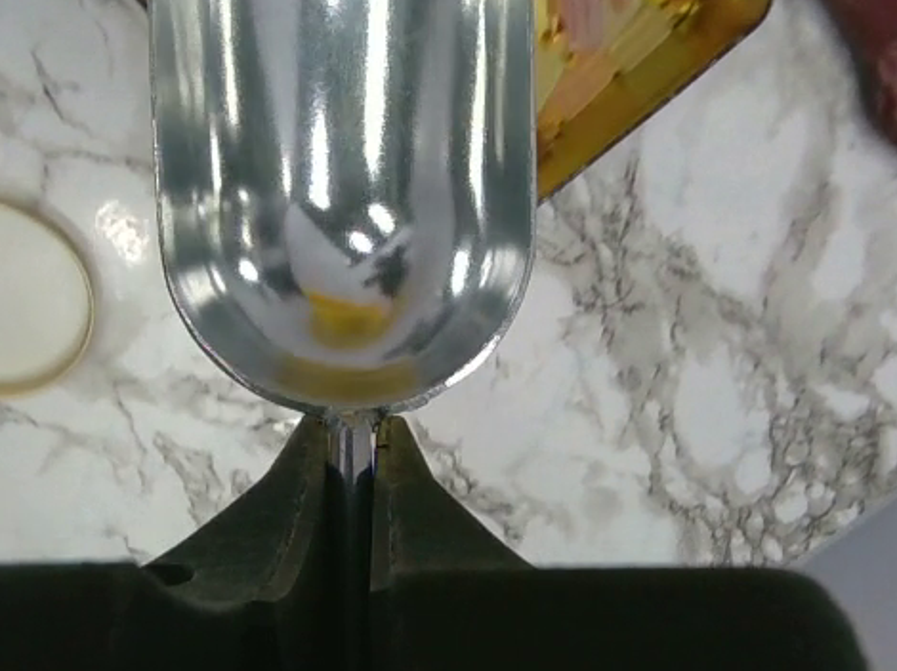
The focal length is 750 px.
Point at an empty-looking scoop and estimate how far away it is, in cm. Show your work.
Location: (342, 136)
Opposite edges: (155, 143), (535, 143)
Size in pixels = 535 - 155 = 380 px
Real size ~ 6.1 cm
Depth = focal length * real size / size in pixels = 750 * 6.1 / 380 = 12.0 cm
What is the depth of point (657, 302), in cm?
36.6
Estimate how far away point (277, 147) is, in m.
0.113
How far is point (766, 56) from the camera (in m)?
0.325
